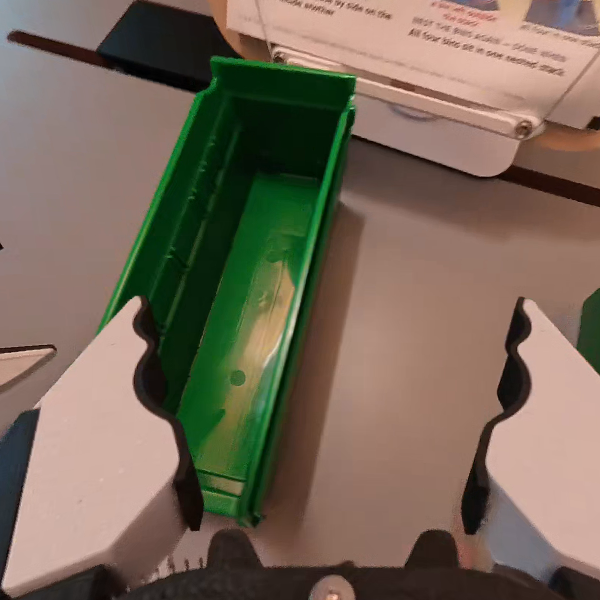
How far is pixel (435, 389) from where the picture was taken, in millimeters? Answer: around 315 millimeters
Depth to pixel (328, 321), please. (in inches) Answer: around 13.8 inches
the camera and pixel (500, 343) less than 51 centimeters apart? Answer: yes
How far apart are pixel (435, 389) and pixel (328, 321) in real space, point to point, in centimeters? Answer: around 10.7 centimeters
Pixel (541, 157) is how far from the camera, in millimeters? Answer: around 387 millimeters
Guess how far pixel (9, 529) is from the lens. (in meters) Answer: around 0.063 meters
